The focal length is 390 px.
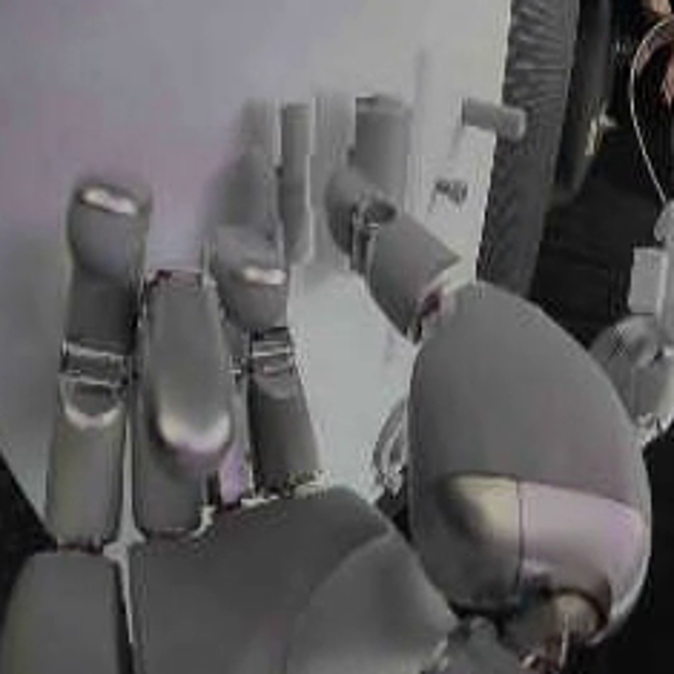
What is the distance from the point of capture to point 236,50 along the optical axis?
0.358ft

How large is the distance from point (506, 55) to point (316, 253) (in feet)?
0.838

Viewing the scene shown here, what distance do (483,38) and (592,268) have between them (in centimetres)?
168.4

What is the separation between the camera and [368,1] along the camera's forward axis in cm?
14.2

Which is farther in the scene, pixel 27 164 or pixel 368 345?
pixel 368 345

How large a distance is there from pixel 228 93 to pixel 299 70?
0.033 m

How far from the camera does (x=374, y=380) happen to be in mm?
274

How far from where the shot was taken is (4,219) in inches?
2.98

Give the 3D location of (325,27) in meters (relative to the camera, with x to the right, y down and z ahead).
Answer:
(-0.004, -0.098, 0.131)

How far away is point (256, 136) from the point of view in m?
0.129

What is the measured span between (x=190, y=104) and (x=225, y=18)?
1.02 inches

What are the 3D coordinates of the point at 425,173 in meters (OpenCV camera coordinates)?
(0.056, -0.080, 0.223)

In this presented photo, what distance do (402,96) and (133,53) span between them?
139 millimetres

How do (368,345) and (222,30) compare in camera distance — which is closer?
(222,30)

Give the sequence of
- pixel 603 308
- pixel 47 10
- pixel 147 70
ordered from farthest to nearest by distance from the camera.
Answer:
1. pixel 603 308
2. pixel 147 70
3. pixel 47 10

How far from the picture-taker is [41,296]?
0.299 ft

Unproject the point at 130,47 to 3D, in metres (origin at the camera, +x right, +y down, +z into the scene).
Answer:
(-0.058, -0.064, 0.084)

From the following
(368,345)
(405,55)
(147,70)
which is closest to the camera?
(147,70)

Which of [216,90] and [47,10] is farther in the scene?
[216,90]

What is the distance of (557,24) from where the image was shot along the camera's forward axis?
39.2cm

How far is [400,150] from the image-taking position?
145 mm

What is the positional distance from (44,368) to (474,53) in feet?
0.935

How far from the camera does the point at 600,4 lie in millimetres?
910
